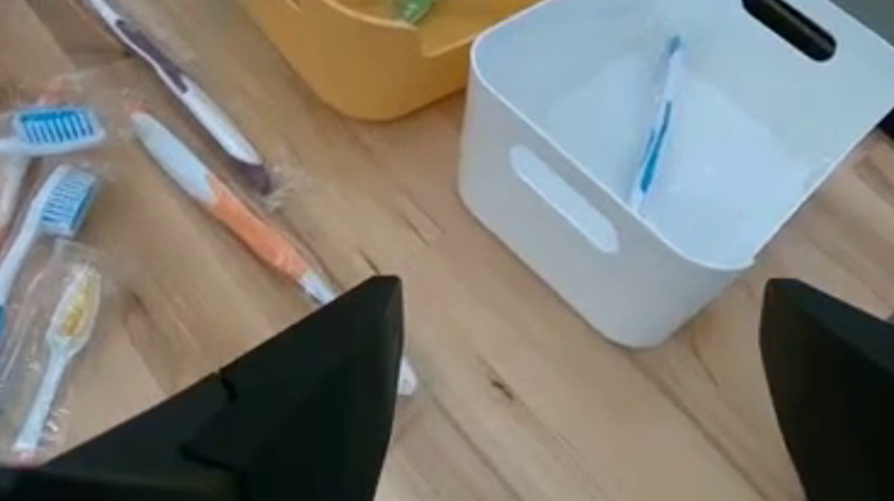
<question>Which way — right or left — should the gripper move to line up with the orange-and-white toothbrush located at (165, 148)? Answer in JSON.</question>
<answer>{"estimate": "left"}</answer>
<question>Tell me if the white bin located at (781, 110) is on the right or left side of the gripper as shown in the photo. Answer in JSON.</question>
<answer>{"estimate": "right"}</answer>
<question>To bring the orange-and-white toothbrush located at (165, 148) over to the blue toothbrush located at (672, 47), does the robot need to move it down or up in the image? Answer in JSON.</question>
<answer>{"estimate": "up"}</answer>
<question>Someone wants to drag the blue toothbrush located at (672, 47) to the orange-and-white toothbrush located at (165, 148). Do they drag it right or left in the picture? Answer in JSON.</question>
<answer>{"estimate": "left"}</answer>
